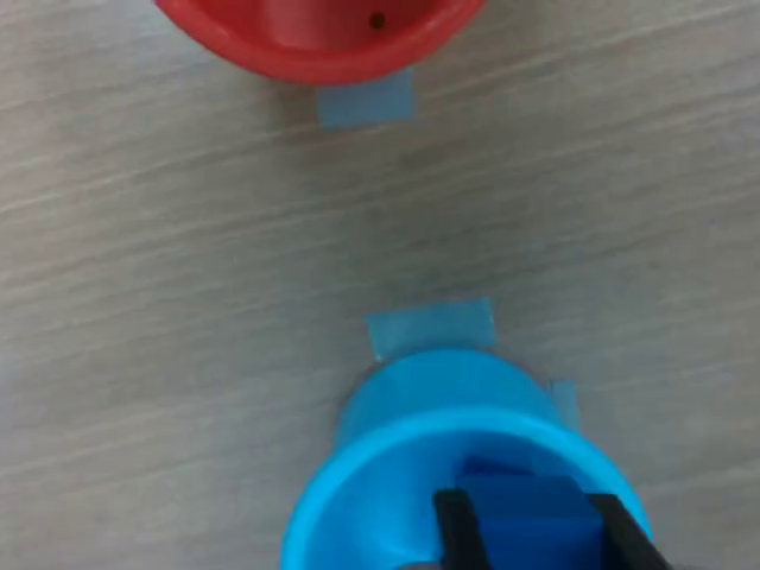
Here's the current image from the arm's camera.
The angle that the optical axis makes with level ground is 76°.
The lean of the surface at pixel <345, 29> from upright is 88°.
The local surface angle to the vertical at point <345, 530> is 13°.
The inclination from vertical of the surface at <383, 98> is 89°.
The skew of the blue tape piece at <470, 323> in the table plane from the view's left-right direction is 8°.
